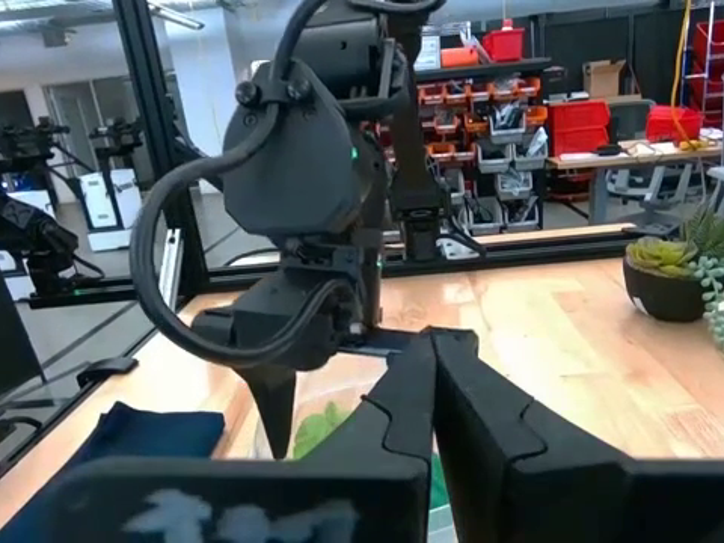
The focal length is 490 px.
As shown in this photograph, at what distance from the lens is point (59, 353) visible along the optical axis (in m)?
2.698

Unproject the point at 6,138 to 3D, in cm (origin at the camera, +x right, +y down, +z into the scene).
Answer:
(-243.1, -91.5, 341.7)

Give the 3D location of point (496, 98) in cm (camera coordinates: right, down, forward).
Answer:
(58.9, -75.0, 209.2)

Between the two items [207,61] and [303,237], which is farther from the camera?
[207,61]

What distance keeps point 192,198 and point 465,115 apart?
1.698m

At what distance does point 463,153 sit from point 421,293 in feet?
5.648

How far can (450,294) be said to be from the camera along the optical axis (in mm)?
643

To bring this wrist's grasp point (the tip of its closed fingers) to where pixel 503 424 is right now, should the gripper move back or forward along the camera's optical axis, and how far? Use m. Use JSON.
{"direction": "back", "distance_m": 0.044}

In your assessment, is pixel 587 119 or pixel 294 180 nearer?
pixel 294 180

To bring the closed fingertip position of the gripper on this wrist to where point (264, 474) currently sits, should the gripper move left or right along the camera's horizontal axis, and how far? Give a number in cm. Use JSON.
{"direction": "left", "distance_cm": 2.2}

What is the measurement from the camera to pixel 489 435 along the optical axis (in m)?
0.064

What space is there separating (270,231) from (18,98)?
5.248 m

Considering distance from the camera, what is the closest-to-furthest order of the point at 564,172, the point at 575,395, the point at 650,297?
the point at 575,395 < the point at 650,297 < the point at 564,172

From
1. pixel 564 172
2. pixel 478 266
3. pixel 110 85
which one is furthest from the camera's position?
pixel 110 85

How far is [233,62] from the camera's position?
472.8cm

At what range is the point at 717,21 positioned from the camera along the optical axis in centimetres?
345.5

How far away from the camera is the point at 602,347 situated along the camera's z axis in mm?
468

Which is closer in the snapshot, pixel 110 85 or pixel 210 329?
pixel 210 329

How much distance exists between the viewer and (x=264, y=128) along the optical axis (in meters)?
0.221

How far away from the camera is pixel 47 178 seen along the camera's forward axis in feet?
11.698

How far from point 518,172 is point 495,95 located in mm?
353

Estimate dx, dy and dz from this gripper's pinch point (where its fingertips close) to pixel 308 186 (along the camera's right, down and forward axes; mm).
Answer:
(-39, -57, 111)

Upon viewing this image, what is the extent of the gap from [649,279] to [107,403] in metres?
0.561

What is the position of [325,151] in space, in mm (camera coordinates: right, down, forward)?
(-16, -54, 219)

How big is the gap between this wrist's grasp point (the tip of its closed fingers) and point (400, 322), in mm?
481

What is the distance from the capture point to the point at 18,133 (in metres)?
3.452

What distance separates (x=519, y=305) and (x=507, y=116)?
1.749 meters
